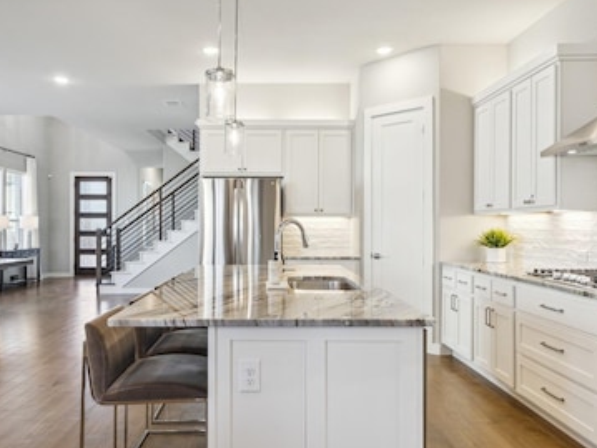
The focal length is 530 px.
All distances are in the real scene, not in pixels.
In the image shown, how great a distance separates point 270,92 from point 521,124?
127 inches

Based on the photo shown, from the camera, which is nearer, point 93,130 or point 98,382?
point 98,382

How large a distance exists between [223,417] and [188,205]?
313 inches

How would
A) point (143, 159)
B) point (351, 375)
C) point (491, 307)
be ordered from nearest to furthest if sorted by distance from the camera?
point (351, 375)
point (491, 307)
point (143, 159)

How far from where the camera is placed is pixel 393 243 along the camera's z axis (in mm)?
5348

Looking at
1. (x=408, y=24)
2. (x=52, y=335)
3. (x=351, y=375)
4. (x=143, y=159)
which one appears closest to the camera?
(x=351, y=375)

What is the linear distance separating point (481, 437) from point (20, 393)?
3.16 m

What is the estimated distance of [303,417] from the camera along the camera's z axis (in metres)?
1.93

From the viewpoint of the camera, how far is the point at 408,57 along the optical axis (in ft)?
17.6

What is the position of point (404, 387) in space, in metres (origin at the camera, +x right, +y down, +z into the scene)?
(0.38, 0.59, 1.94)

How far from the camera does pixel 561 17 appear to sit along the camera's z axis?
421cm

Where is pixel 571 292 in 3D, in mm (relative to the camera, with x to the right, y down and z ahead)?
(1439, 363, 2890)

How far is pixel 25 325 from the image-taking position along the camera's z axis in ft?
21.0

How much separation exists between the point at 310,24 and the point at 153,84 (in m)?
2.75

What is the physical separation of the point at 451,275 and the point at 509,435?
1.74 metres

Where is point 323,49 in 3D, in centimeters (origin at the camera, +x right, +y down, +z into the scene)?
(23, -170, 525)

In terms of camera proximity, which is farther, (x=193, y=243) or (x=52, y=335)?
(x=193, y=243)

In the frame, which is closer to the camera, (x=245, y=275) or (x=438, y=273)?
(x=245, y=275)

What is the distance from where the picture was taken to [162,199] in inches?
359

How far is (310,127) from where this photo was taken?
20.1 feet

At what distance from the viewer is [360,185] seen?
5.91 meters

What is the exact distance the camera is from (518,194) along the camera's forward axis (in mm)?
4152

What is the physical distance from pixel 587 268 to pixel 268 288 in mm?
2361
